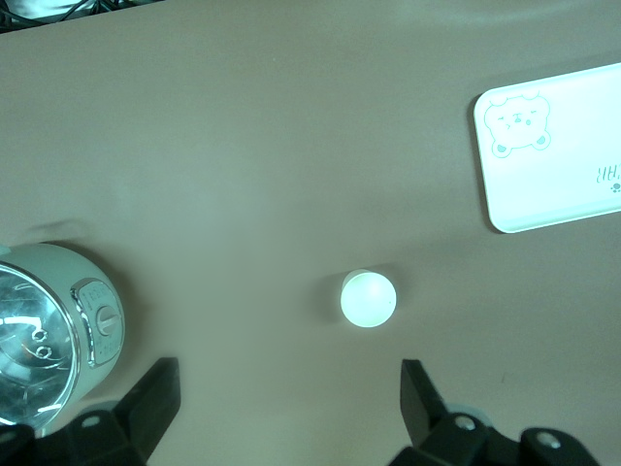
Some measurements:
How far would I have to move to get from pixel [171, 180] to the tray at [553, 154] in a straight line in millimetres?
596
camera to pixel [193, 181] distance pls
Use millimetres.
582
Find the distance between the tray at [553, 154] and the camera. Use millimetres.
581
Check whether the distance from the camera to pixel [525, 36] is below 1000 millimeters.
Yep
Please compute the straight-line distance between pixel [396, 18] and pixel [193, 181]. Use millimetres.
393
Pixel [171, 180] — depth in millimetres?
581
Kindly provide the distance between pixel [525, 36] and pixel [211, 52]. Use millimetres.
476
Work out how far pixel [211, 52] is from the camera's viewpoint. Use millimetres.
563
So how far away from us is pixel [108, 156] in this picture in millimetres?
576
